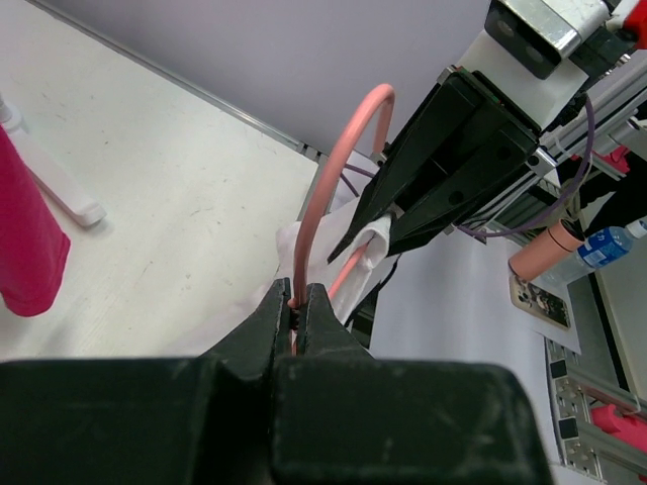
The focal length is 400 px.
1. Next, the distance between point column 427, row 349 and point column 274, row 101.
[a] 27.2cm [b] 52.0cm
b
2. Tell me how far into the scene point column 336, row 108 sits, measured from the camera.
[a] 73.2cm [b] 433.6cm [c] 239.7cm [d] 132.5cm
a
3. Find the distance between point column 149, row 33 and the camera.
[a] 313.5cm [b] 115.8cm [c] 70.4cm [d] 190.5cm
c
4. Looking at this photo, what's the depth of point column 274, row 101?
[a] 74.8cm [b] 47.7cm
a
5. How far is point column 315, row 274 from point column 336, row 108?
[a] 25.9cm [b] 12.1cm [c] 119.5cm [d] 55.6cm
d
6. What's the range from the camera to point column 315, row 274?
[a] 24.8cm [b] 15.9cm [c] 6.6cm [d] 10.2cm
a
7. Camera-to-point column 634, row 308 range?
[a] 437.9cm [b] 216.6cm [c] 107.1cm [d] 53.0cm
b
